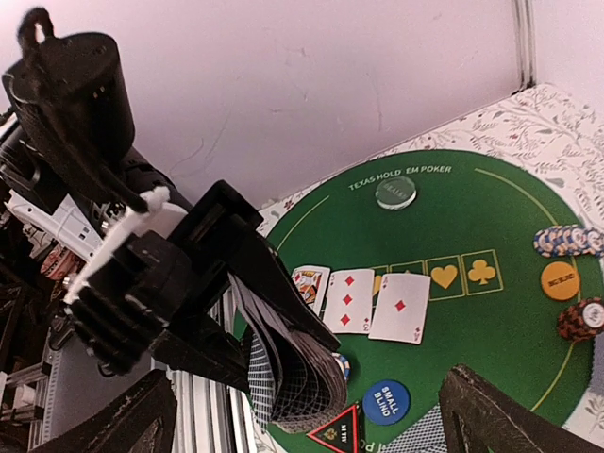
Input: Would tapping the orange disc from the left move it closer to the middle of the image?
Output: no
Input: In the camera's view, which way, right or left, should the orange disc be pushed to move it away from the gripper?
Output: right
